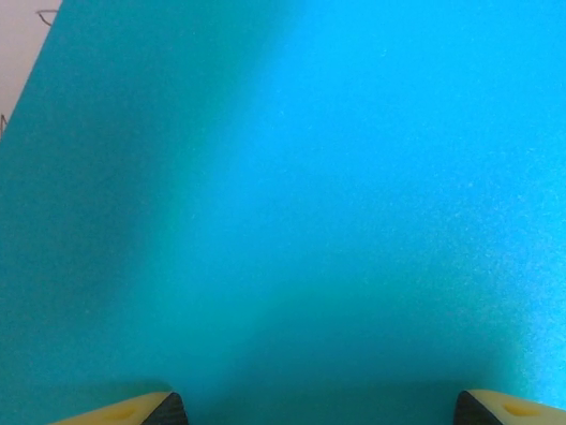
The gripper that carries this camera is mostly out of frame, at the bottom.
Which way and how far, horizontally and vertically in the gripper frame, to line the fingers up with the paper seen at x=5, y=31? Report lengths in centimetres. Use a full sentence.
To center the paper seen at x=5, y=31 on the tool axis, the gripper moves 6.8 cm left and 7.7 cm up.
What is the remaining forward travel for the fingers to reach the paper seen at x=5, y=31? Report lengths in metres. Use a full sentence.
Ignoring sideways offset, the paper seen at x=5, y=31 is ahead of the fingertips along the approach axis by 0.032 m.
